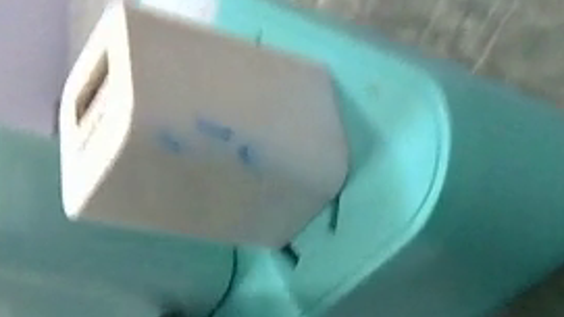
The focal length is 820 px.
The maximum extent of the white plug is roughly 4.3 centimetres.
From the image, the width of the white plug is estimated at 2.9 centimetres.
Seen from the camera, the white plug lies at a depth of 10.8 centimetres.
